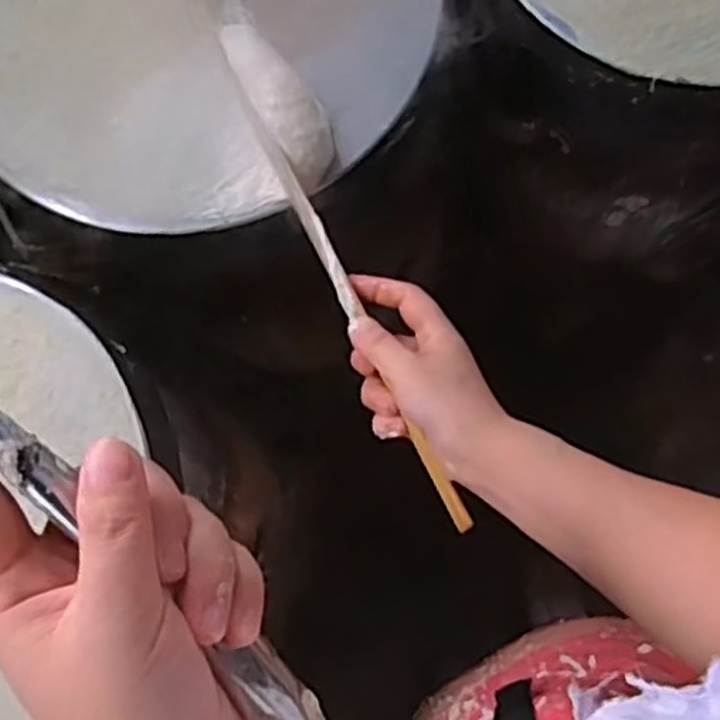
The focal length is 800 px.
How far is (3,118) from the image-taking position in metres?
0.573

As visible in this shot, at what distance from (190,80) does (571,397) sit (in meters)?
0.977

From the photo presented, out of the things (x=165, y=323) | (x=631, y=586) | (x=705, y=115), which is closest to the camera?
(x=631, y=586)

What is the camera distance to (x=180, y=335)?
81.0 cm

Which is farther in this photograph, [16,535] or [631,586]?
[631,586]

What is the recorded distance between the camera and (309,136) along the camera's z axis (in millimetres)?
517

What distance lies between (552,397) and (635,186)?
24.89 inches

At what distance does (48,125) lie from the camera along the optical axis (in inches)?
22.41

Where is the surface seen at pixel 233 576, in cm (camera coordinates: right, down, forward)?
(-3.9, 6.7, 25.8)

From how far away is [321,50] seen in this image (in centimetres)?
56.3

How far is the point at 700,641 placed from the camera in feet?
1.205

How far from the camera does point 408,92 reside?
546 mm

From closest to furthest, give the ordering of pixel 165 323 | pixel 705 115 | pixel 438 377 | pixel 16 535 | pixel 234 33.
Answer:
1. pixel 16 535
2. pixel 438 377
3. pixel 234 33
4. pixel 705 115
5. pixel 165 323

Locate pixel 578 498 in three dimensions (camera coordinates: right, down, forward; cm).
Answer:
(11.4, 7.1, 40.9)

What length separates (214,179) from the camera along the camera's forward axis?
0.550 meters

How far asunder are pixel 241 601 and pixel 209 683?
0.025m

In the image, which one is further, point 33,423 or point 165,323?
point 165,323

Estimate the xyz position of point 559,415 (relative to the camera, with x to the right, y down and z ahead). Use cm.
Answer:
(34.8, 9.5, 137.3)

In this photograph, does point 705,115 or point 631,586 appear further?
point 705,115

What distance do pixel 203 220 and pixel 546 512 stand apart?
11.82 inches

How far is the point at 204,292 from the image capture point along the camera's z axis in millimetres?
805

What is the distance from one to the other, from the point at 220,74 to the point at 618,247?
600mm

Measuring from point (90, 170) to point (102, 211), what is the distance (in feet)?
0.103
